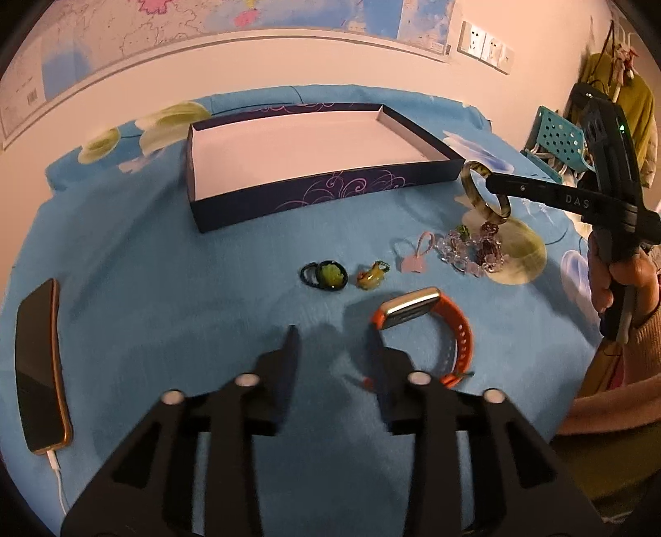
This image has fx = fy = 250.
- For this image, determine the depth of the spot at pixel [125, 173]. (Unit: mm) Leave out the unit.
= 229
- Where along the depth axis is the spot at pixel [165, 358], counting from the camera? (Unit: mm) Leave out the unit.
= 119
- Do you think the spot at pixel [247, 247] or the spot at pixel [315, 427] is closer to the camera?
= spot at pixel [315, 427]
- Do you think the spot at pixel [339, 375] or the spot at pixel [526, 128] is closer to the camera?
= spot at pixel [339, 375]
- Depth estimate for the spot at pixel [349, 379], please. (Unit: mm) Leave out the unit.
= 129
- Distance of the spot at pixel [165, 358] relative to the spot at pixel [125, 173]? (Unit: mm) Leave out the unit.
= 264
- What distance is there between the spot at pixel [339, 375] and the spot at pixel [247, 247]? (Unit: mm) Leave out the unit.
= 110
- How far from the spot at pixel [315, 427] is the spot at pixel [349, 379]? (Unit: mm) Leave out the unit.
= 33
